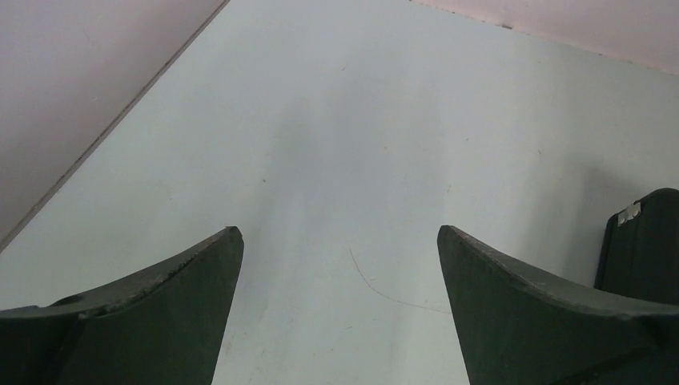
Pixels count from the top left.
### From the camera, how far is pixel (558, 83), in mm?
409 millimetres

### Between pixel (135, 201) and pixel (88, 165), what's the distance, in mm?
56 millimetres

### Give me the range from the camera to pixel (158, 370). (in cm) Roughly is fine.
8 centimetres

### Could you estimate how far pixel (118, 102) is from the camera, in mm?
328 millimetres

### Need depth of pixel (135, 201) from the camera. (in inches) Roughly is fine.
11 inches

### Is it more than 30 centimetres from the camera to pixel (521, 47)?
yes

